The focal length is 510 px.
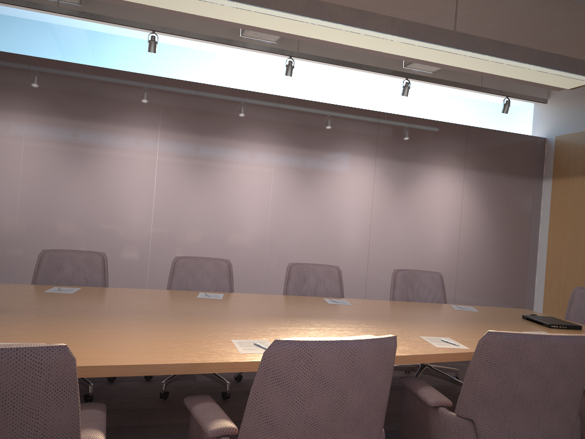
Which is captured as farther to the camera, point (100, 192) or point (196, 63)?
point (196, 63)

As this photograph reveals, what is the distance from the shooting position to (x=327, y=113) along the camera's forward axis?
7244 millimetres

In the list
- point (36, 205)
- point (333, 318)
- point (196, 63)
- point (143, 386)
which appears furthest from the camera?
point (196, 63)

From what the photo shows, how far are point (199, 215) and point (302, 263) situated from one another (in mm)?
2702

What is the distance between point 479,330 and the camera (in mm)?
2947

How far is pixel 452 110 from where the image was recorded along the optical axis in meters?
8.27

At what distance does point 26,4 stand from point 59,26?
166cm

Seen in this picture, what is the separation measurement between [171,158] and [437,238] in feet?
13.7

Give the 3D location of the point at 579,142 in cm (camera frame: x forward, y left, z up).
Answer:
(781, -443, 118)

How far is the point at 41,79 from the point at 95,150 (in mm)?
1021

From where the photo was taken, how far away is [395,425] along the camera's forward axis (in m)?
3.37

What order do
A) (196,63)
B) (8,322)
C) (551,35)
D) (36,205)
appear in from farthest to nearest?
(196,63)
(36,205)
(551,35)
(8,322)

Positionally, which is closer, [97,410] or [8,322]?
[97,410]

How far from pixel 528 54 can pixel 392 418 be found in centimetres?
258

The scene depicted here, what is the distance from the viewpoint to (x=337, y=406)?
1.56 metres

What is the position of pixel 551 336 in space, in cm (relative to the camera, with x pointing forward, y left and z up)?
(186, -95, -43)

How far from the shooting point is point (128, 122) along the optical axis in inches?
252

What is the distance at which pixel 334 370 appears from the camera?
1518 millimetres

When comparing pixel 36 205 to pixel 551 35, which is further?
pixel 36 205

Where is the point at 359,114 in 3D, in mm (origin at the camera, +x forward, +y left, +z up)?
(7399, -980, 1539)

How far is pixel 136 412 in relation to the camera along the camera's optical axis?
324 centimetres

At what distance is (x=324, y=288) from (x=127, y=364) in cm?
268

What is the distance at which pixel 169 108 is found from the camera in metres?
6.57
